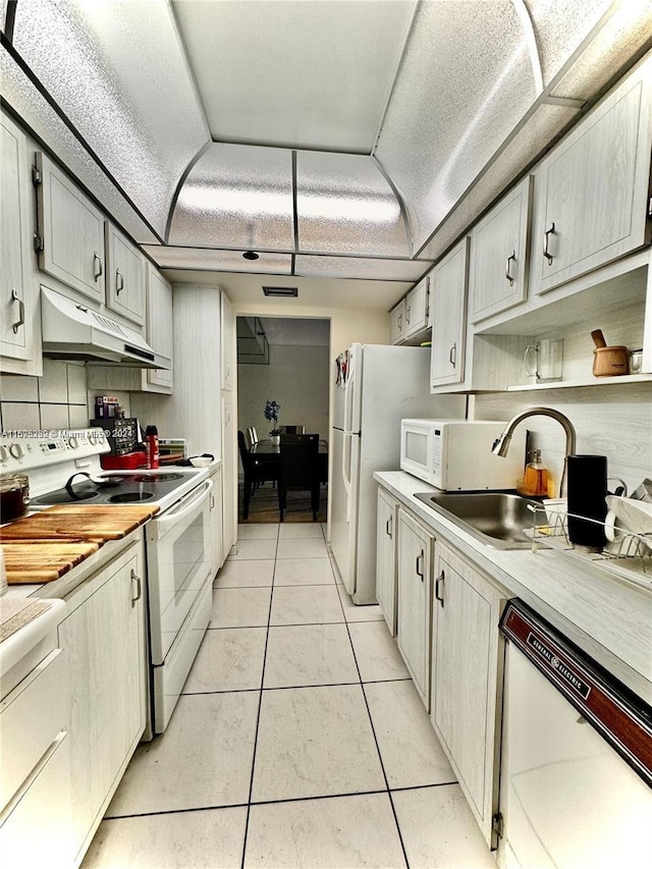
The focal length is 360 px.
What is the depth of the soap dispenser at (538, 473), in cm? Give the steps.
Edge pixels: (538, 449), (534, 497)
Physical span ~ 21.9 cm
Span in pixels = sqrt((538 - 534)**2 + (497 - 449)**2) = 48 px
Depth = focal length * physical span / span in pixels = 360 * 21.9 / 48 = 164.2 cm
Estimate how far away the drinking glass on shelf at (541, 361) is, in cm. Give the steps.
Edge pixels: (543, 339), (543, 383)
Physical span ~ 20.2 cm
Span in pixels = 383 - 339 = 44 px
Depth = focal length * physical span / span in pixels = 360 * 20.2 / 44 = 165.3 cm
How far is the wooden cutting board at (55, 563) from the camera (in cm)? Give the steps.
Edge pixels: (1, 553), (99, 548)
Physical span ~ 24.0 cm
Span in pixels = sqrt((99 - 1)**2 + (553 - 548)**2) = 98 px
Depth = focal length * physical span / span in pixels = 360 * 24.0 / 98 = 88.2 cm
